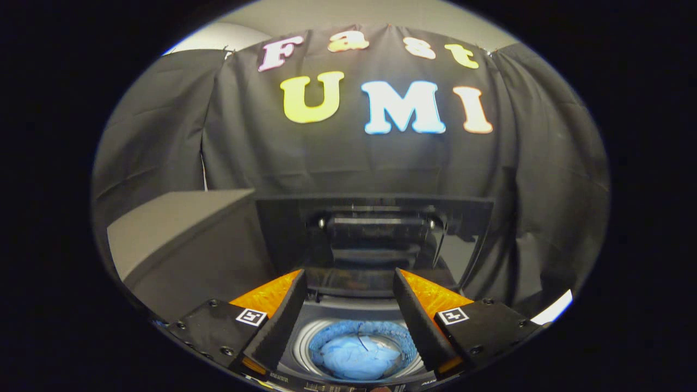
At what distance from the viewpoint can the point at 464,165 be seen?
0.686 meters

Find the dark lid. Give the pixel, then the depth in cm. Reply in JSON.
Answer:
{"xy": [375, 228], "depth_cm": 24.4}

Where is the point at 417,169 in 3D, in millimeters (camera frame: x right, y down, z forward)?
(279, -172, 731)

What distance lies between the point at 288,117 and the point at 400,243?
0.818 metres

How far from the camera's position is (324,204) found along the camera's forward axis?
247 millimetres

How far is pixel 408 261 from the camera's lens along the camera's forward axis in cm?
25.6

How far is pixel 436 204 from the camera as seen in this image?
22.1 centimetres

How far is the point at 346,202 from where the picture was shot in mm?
243

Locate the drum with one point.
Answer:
(305, 353)

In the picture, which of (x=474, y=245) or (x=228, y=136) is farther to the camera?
(x=228, y=136)

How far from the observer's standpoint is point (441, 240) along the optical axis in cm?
23.8

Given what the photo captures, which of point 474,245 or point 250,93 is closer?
point 474,245

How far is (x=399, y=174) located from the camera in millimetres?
752

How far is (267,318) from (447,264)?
0.279m

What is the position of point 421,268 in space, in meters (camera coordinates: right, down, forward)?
(0.111, 0.121, 0.259)

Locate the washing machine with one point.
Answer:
(348, 313)

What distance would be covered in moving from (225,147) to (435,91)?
3.511 feet

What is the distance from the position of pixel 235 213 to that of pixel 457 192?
0.837m

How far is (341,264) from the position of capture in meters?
0.276

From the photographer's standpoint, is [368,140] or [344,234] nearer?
[344,234]
